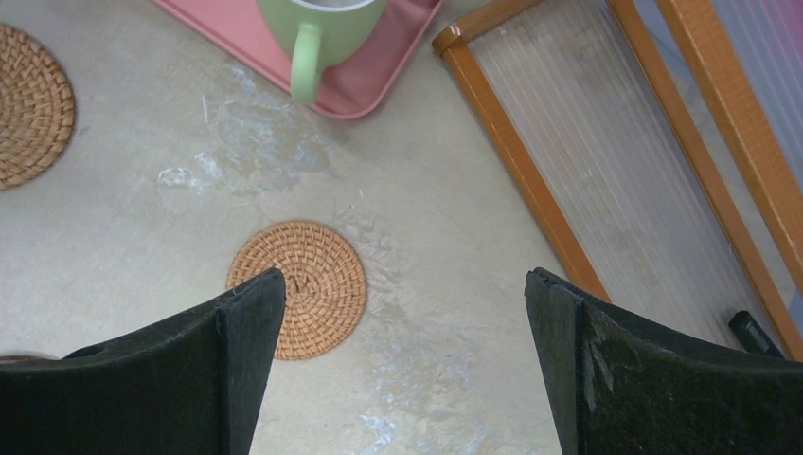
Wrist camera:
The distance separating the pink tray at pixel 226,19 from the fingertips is 25.1 cm.
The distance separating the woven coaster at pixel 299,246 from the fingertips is 16.6 cm.
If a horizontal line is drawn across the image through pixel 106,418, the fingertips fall above it.
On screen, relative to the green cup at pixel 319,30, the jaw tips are lower.
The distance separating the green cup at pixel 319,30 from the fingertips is 14.9 cm.
